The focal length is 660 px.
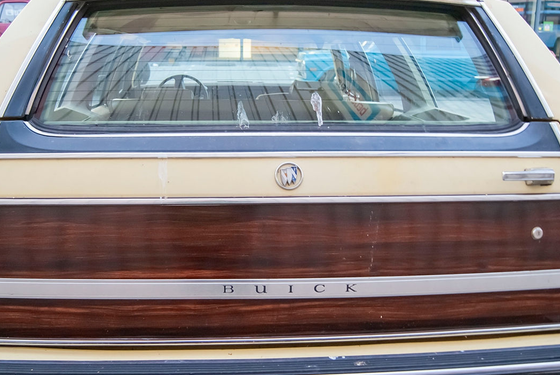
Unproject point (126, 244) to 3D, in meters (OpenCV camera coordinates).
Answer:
(-0.43, 0.16, 1.84)

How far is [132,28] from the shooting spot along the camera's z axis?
2.32 m

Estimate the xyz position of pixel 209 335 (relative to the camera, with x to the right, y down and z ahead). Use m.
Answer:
(-0.20, 0.43, 1.90)

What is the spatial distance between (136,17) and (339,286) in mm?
1184

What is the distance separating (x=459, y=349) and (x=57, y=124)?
1.40 meters

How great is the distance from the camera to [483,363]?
188cm

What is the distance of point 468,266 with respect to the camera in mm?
1928

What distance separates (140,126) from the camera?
204cm

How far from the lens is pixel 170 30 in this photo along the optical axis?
2321mm

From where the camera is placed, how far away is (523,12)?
64.0 feet

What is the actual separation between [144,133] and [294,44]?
68cm

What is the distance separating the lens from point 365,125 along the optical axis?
211cm

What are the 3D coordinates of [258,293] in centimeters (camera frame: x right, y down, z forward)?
(-6, 30, 188)

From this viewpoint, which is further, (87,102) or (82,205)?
(87,102)

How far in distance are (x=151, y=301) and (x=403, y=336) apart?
0.74 meters

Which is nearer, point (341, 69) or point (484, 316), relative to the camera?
point (484, 316)

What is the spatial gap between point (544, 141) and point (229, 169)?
0.97 metres

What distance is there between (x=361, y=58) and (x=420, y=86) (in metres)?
0.26

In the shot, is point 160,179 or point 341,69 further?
point 341,69

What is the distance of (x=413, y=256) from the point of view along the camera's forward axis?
6.27 feet

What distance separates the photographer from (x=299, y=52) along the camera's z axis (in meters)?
2.35
